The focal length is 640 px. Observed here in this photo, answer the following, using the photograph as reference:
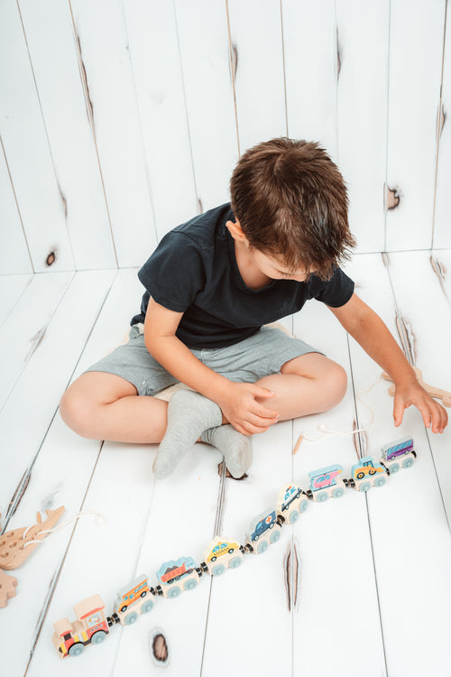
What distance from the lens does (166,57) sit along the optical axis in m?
1.45

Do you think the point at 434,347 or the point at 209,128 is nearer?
the point at 434,347

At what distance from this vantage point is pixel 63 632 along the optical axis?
0.70 metres

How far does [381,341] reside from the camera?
1037 millimetres

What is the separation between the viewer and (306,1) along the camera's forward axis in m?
1.36

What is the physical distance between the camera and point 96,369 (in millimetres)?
1048

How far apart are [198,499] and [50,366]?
0.51 m

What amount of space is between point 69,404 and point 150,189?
30.8 inches

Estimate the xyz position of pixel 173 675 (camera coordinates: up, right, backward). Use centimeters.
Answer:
(-36, -6, -68)

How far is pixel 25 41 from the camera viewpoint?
146 centimetres

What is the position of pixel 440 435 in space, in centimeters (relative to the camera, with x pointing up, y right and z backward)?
(-15, 33, -99)

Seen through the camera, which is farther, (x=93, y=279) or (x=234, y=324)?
(x=93, y=279)

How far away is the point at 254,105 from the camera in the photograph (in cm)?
148

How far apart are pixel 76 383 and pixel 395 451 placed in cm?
50

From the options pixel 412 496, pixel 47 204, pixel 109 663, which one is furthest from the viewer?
pixel 47 204

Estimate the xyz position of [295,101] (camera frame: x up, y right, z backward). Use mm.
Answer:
(544, 161, -1476)

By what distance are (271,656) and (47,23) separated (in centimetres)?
136

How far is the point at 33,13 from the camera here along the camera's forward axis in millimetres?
1428

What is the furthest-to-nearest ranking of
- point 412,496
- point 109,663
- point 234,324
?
point 234,324, point 412,496, point 109,663

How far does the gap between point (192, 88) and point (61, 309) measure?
0.60 meters

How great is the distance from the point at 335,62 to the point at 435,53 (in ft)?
0.70

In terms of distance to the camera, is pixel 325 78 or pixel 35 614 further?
pixel 325 78

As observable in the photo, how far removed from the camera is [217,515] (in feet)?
2.89
